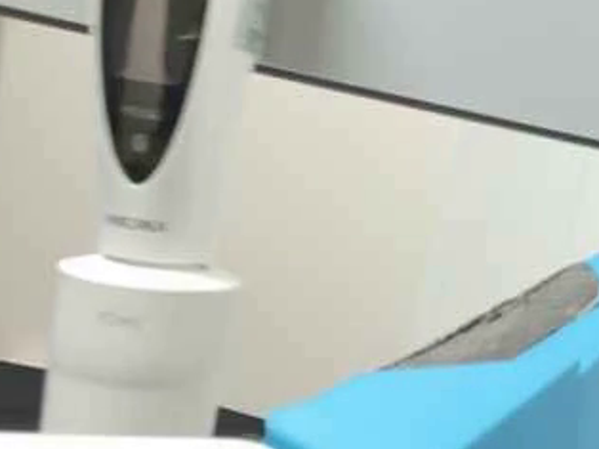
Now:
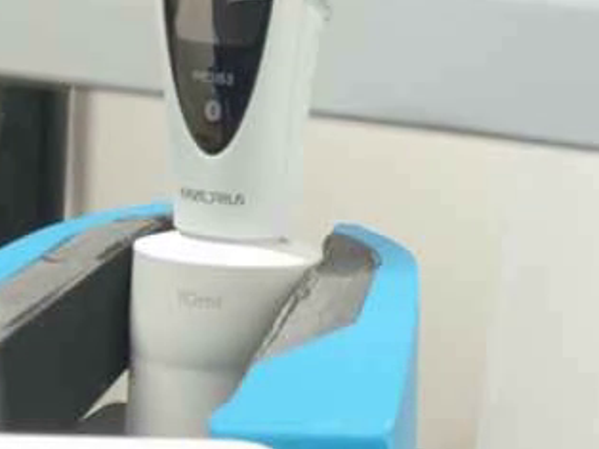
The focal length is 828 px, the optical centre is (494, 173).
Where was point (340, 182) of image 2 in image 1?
[268, 148]
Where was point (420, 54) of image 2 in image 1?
[371, 10]
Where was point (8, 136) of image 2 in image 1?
out of view
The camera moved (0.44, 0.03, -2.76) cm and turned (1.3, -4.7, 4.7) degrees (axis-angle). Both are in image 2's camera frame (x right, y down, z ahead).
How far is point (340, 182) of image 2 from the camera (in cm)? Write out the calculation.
In image 1: (268, 148)
Lens distortion: small
With the camera's turn undone = (268, 148) rotated by (-1.3, 4.7, -4.7) degrees = (339, 183)
Shift in x = 339 - 340 = -1 px, too small to triangulate
Depth by eye ≈ 95.2 cm
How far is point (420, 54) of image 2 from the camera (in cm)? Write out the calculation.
In image 1: (371, 10)
Lens distortion: small
With the camera's turn undone = (371, 10) rotated by (-1.3, 4.7, -4.7) degrees = (428, 39)
Shift in y = 39 - 54 = -15 px
Pixels from centre = 39 - 173 = -134 px
Depth = (focal length * move down - pixels from centre * move ahead) / shift = (828 * 0.03 - (-134) * (-2.76)) / (-15) = (24.84 - 369.84) / (-15) = -345 / (-15) = 23.0 cm
